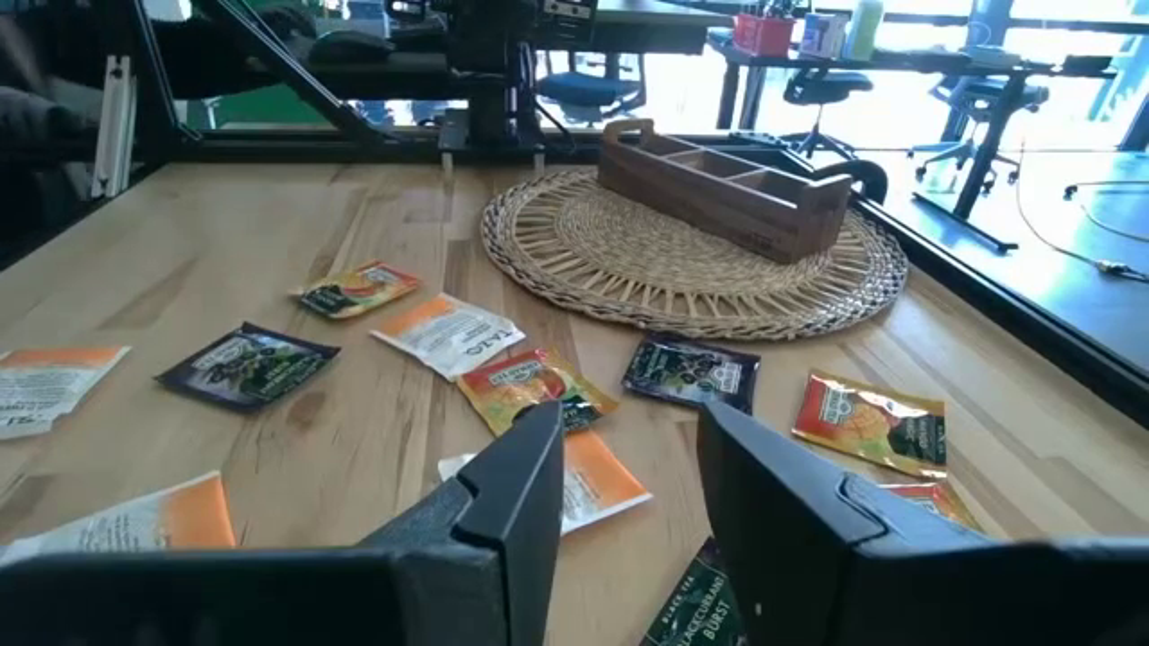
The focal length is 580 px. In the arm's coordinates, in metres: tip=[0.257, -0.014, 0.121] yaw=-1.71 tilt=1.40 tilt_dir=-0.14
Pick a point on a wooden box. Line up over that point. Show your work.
Wooden box: pixel (776, 212)
Where the gripper would land: below the picture
Gap right in the picture ≈ 0.147 m
Gap up in the picture ≈ 0.373 m
Picture right, in the arm's axes = (cos(yaw), sin(yaw)) = (cos(-1.71), sin(-1.71)) = (-0.139, -0.990)
Picture up, in the arm's axes = (-sin(yaw), cos(yaw)) = (0.990, -0.139)
Move = gap right × picture right + gap up × picture up = 0.147 × (-0.139, -0.990) + 0.373 × (0.990, -0.139) = (0.349, -0.197) m
Target = tip + move = (0.257, -0.014) + (0.349, -0.197) = (0.606, -0.211) m
Distance to move = √(0.349² + (-0.197)²) = 0.401 m
Already lined up (within 0.02 m)? 0.401 ≥ 0.02, so no
